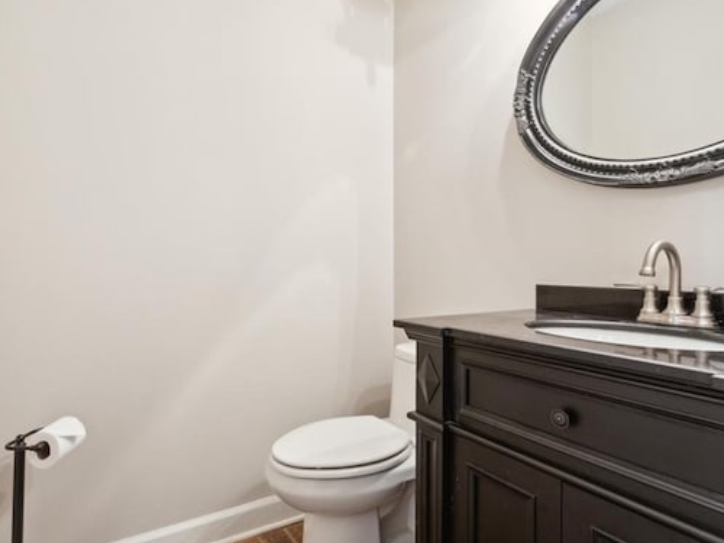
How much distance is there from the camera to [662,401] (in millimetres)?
640

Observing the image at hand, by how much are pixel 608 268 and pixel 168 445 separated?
5.04 feet

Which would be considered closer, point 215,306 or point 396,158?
point 215,306

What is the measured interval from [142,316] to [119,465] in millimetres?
503

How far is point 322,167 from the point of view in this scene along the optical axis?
1.83 meters

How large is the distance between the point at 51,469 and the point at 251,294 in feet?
2.76

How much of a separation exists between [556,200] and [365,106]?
98 cm

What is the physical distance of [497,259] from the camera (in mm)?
1570

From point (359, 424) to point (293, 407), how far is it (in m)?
0.35

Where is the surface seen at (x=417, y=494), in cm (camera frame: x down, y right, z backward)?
(53, 13, -103)

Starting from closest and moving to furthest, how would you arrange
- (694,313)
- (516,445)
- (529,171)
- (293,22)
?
(516,445), (694,313), (529,171), (293,22)

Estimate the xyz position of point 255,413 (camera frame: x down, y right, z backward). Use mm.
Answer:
(560, -423, -1682)

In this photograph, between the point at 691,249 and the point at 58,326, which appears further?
the point at 58,326

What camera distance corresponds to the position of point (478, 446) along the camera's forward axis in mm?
905

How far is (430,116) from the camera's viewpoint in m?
1.82

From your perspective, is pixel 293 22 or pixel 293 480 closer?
pixel 293 480

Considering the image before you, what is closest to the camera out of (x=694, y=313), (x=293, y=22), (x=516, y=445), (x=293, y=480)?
(x=516, y=445)

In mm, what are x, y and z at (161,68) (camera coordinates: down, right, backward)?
(-712, -706, -1468)

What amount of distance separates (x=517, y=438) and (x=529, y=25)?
1.32m

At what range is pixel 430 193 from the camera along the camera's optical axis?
1835 millimetres

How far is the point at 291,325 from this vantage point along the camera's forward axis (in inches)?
69.3

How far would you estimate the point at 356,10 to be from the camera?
191 cm

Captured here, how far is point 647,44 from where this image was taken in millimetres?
1182
